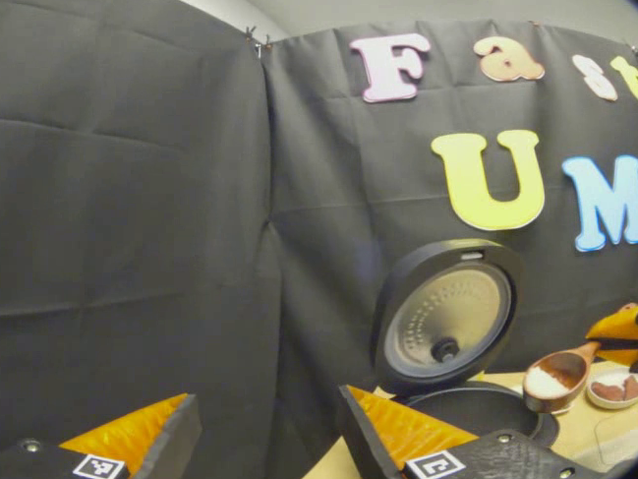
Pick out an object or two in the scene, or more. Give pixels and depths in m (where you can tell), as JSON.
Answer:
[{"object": "rice cooker", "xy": [480, 410], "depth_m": 0.377}, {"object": "spoon", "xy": [553, 379]}]

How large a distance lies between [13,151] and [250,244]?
693mm

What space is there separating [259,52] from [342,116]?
569 millimetres

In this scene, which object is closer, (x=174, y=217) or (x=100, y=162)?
(x=100, y=162)

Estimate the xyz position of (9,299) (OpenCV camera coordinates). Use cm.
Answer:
(-52.9, 12.5, 33.5)

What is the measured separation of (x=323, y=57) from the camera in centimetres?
105.9

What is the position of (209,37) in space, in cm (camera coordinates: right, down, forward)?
(-36.6, -84.9, 88.1)

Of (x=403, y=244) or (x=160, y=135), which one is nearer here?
(x=160, y=135)

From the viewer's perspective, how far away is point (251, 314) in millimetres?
868

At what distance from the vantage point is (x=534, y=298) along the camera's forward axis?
0.78 m

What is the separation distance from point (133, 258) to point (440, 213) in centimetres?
82.2

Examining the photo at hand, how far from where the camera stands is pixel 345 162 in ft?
3.24

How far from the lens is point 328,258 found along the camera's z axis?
97.2cm

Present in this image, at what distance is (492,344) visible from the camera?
0.44 meters

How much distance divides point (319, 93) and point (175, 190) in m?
0.69

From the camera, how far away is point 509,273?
400mm

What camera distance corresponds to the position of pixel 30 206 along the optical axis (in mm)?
393

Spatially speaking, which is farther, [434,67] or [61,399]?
[434,67]
